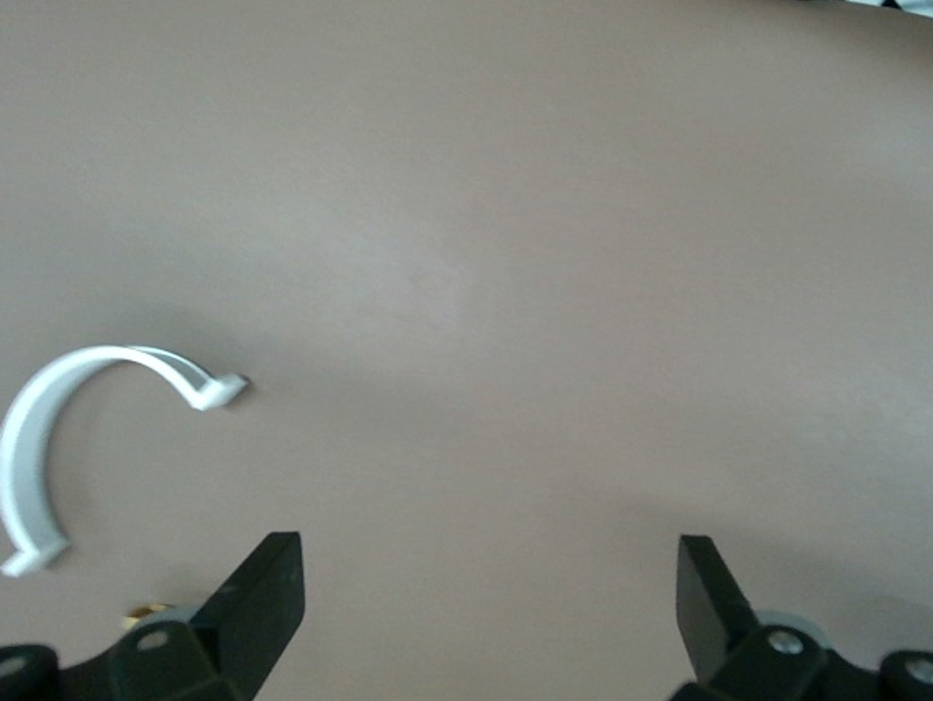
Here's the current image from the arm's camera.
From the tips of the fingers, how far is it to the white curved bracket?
about 42.4 cm
